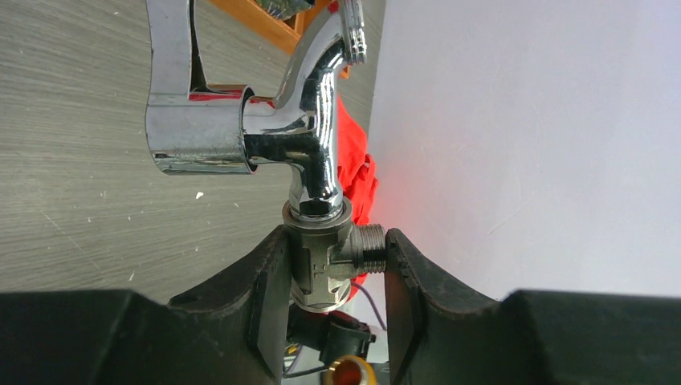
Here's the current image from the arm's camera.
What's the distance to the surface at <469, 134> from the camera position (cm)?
77.0 centimetres
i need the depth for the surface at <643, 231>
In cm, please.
65.5 centimetres
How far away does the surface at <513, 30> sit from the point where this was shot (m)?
0.724 metres
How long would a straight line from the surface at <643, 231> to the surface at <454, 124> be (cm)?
41.5 centimetres
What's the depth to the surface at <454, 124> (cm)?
78.2 centimetres
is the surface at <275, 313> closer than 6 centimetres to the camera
no
